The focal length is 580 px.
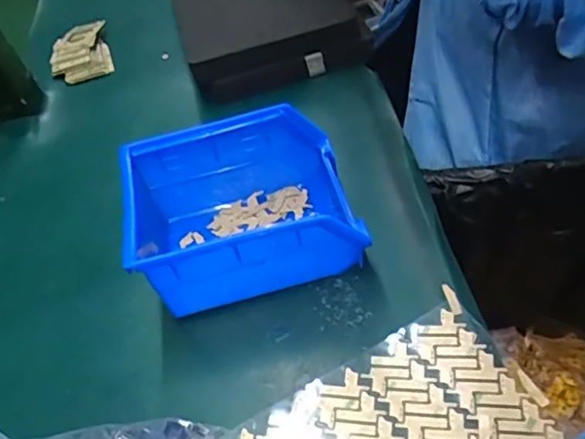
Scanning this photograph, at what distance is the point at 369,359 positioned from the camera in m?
0.335

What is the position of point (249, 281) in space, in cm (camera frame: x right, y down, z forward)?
(-2.7, 3.9, 35.8)

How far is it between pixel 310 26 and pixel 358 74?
2.36 inches

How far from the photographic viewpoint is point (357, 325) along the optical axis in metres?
0.353

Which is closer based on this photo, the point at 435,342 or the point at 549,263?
the point at 435,342

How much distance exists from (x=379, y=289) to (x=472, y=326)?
62 millimetres

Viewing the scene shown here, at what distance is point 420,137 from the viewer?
0.719m

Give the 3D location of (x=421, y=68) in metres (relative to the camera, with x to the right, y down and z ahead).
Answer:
(0.153, -0.179, 0.685)

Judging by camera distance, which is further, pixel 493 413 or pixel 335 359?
pixel 335 359

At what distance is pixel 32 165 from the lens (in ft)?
1.600

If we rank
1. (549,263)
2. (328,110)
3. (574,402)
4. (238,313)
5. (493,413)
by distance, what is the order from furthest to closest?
1. (574,402)
2. (549,263)
3. (328,110)
4. (238,313)
5. (493,413)

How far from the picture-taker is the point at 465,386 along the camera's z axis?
0.313m

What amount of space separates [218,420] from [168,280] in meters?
0.084

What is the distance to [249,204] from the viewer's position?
0.421 m

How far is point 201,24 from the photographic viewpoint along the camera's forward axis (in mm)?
521

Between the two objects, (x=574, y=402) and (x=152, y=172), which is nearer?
(x=152, y=172)

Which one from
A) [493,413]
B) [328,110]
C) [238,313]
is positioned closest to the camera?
[493,413]

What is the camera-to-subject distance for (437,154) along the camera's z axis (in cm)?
71.5

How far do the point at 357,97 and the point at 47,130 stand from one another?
275mm

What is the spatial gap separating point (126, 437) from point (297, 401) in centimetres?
9.4

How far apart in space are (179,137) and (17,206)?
0.166 metres

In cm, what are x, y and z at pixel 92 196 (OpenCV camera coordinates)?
(-15.5, -1.8, 44.8)

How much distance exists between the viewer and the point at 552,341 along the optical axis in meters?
0.833
